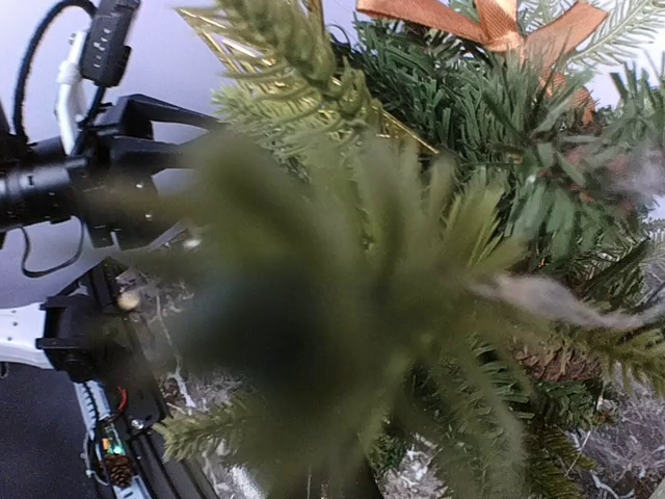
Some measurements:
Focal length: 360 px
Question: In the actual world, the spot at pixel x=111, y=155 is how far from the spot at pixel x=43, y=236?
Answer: About 16.4 inches, straight-line.

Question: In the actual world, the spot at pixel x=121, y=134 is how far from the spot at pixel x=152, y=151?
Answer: About 1.4 inches, straight-line.

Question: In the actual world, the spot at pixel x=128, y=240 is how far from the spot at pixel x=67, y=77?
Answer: About 4.1 inches, straight-line.

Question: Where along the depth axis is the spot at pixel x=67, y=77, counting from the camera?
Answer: Roughly 5.6 inches from the viewpoint.

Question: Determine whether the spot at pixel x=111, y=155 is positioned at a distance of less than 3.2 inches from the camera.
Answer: No

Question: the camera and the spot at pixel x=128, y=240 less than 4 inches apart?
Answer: No

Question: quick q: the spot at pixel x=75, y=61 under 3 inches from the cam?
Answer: No

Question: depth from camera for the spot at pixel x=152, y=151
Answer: That's 7.0 inches.

